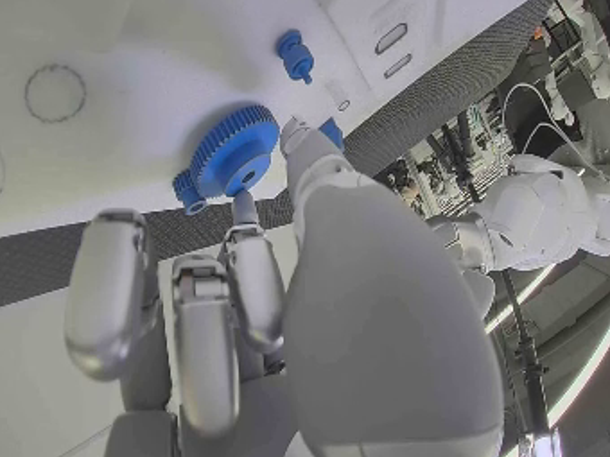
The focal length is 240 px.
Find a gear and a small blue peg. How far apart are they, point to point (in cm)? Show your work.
Gear: pixel (226, 151), depth ≈ 13.6 cm
Small blue peg: pixel (296, 56), depth ≈ 10.4 cm
Offset in the image plane ≈ 5.1 cm
Depth offset = 13.6 - 10.4 = 3.2 cm
Straight-line distance = √(offset in the image plane² + depth offset²) = √(5.1² + 3.2²) = 6.0 cm
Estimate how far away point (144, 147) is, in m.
0.11
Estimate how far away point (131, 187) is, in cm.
13.1
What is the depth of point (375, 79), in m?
0.17
